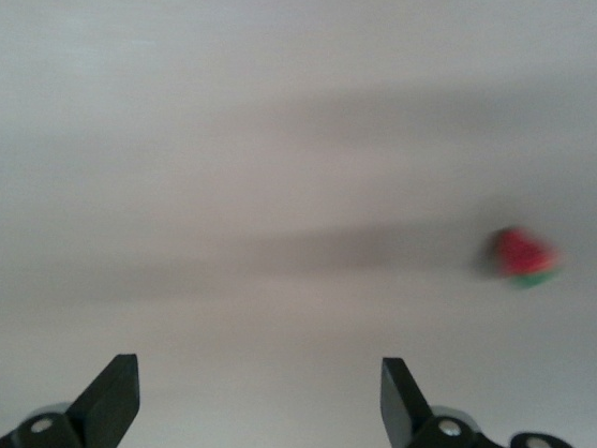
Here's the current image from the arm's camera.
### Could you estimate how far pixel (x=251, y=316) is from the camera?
roughly 0.311 m

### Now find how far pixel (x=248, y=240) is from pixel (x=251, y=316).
roughly 0.062 m

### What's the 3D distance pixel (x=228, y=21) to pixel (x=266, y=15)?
roughly 0.022 m

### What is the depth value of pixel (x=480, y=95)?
roughly 0.254 m

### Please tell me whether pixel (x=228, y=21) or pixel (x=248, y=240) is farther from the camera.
pixel (x=248, y=240)

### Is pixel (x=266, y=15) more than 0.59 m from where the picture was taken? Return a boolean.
false

